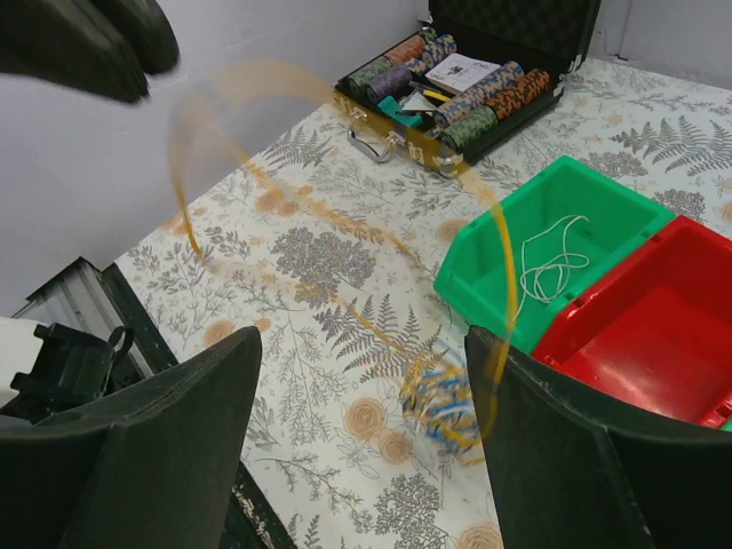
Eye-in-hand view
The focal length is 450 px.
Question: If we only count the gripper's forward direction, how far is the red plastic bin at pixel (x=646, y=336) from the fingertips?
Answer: 13.7 centimeters.

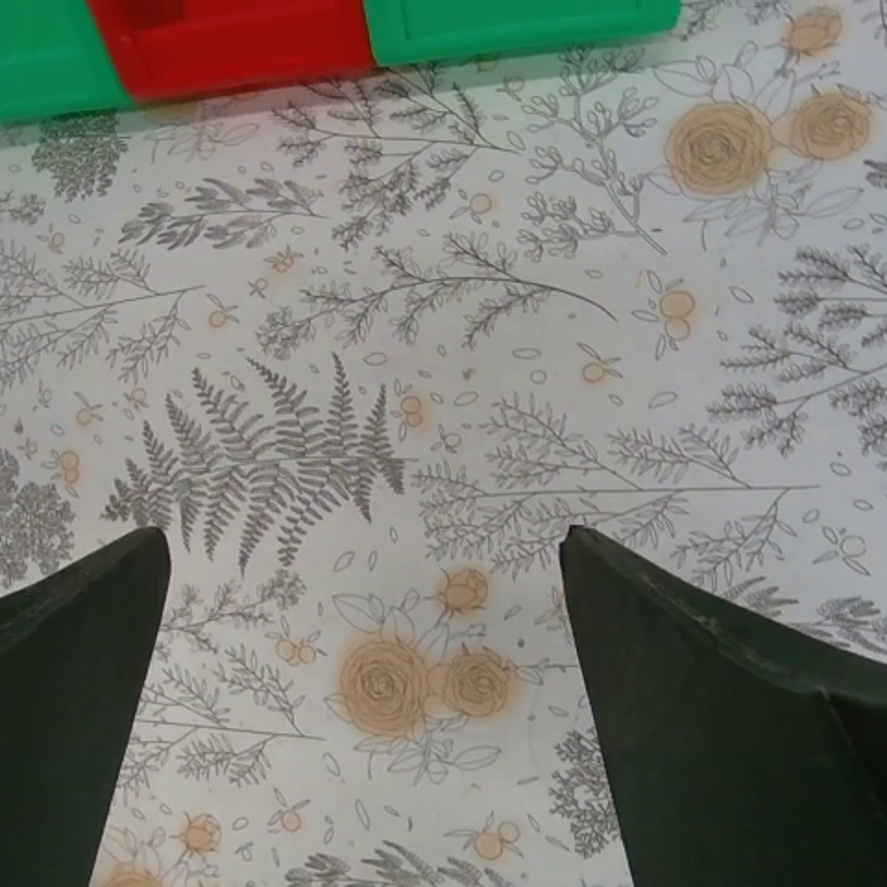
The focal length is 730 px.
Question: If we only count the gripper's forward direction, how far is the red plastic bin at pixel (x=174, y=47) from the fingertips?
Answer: 26.3 centimeters.

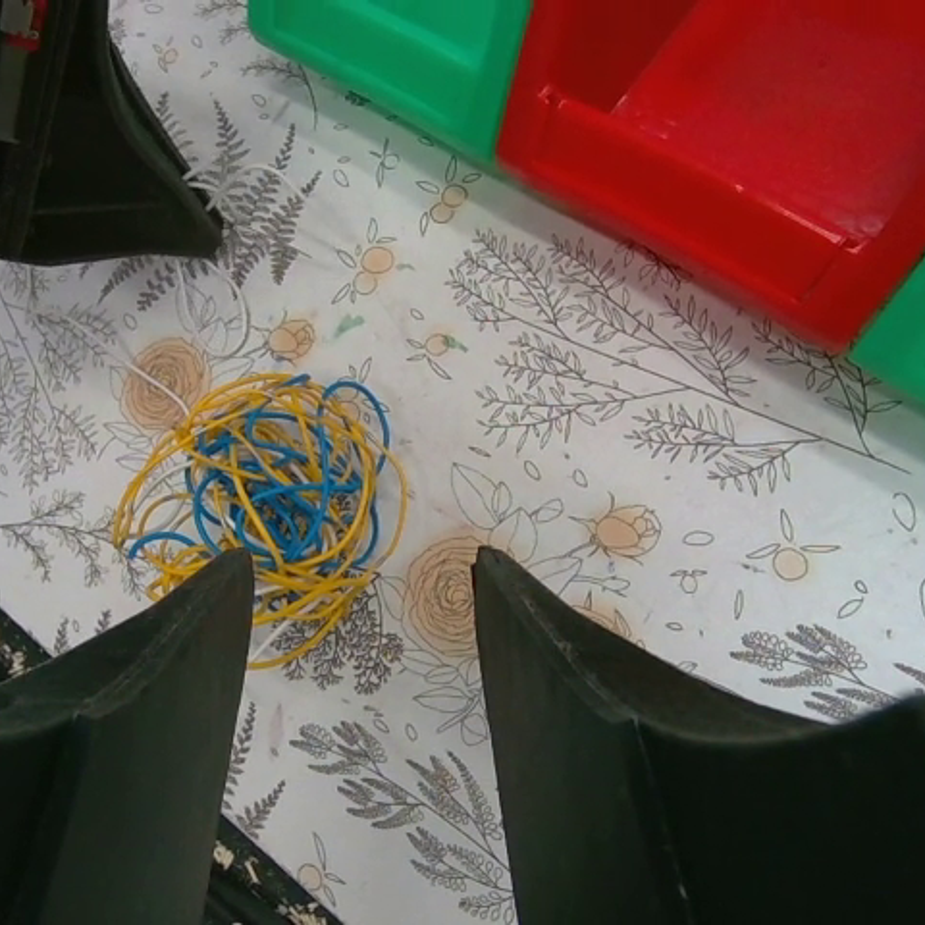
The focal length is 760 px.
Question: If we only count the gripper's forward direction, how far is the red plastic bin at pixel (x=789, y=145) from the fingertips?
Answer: 15.5 centimeters.

